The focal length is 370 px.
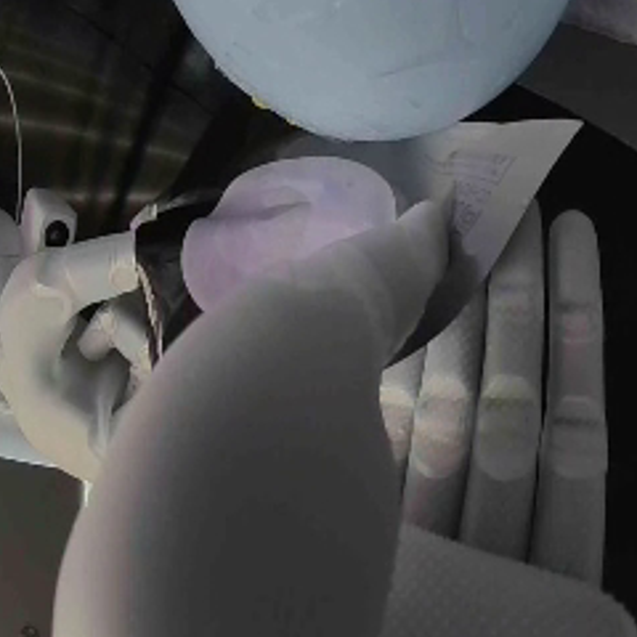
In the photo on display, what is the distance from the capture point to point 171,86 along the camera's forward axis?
104.6 cm

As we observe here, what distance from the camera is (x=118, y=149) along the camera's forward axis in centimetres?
105.7

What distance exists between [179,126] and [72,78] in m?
0.377

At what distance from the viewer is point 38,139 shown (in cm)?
89.4

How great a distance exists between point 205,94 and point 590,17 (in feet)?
3.917

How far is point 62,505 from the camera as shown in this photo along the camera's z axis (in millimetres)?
1181

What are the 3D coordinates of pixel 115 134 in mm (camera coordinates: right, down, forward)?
(-667, -493, 1031)

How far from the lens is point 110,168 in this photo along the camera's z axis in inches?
42.13

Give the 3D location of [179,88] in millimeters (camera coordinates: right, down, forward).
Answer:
(-460, -612, 1062)

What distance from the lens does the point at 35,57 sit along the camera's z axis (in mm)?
783

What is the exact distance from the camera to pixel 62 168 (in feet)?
3.212

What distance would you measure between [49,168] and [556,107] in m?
1.310

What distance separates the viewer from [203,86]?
108.9 centimetres

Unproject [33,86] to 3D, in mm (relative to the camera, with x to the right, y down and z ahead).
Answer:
(-860, -575, 816)

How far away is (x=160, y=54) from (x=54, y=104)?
1.175ft

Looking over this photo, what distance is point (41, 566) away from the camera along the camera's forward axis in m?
0.971
